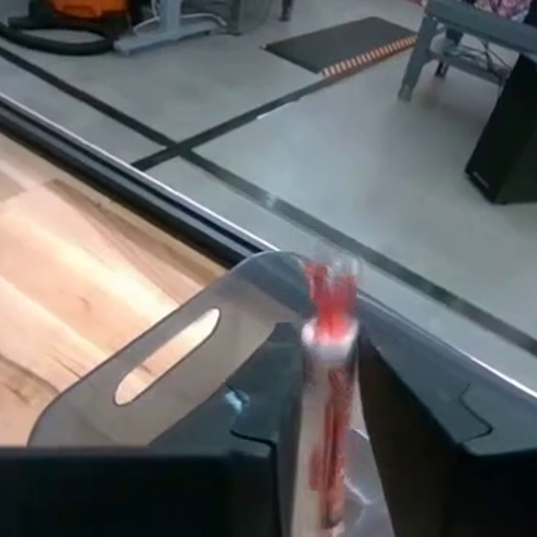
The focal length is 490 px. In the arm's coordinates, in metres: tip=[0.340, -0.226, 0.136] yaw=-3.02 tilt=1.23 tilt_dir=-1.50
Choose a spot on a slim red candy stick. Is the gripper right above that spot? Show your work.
Slim red candy stick: pixel (328, 372)
Going straight down, the gripper lands at: (342, 348)
Error right in the image ≈ -0.003 m
Error up in the image ≈ -0.006 m
Image right, in the arm's axes = (cos(yaw), sin(yaw)) = (cos(-3.02), sin(-3.02)) = (-0.993, -0.121)
Image up, in the arm's axes = (-sin(yaw), cos(yaw)) = (0.121, -0.993)
Move = error right × image right + error up × image up = -0.003 × (-0.993, -0.121) + (-0.006) × (0.121, -0.993) = (0.002, 0.006) m
New position = tip + move = (0.340, -0.226) + (0.002, 0.006) = (0.342, -0.220) m
Length of the move = √(0.002² + 0.006²) = 0.006 m
Lined up (within 0.02 m)? 0.006 < 0.02, so yes
